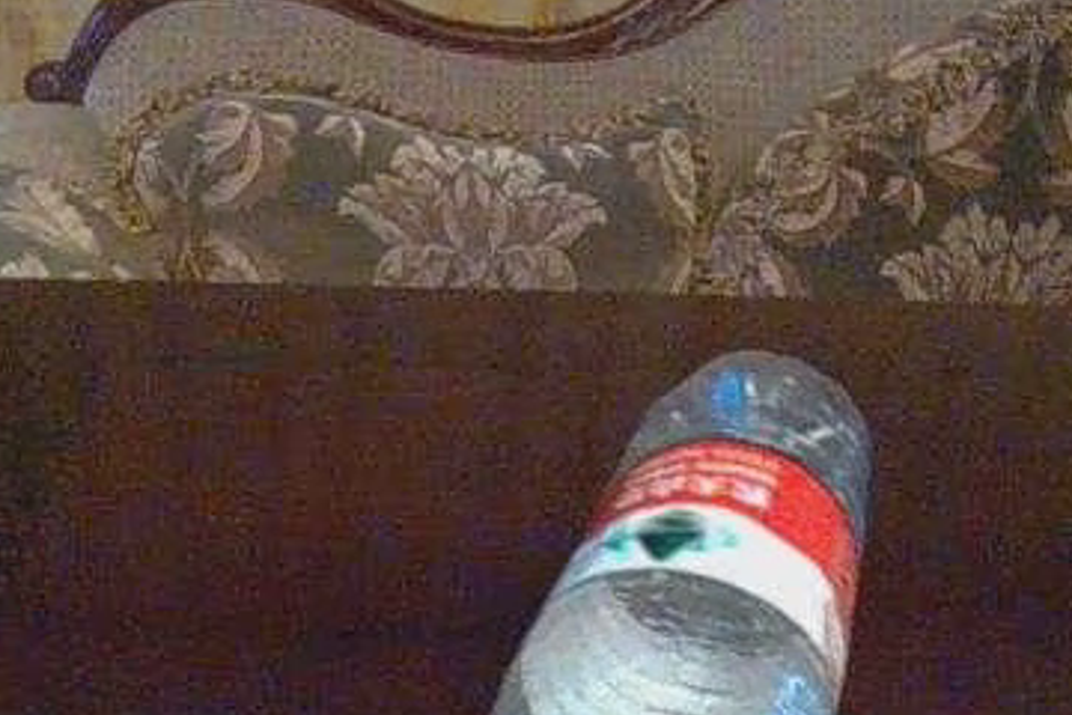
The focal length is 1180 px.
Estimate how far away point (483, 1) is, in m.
2.053
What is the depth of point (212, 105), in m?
1.325
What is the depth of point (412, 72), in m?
1.519
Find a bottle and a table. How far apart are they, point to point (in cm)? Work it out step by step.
Bottle: pixel (686, 618), depth ≈ 23.1 cm
Table: pixel (16, 558), depth ≈ 32.2 cm
Gap across the image ≈ 17.2 cm
Depth gap = 32.2 − 23.1 = 9.1 cm
Distance = √(gap across the image² + depth gap²) = √(17.2² + 9.1²) = 19.5 cm
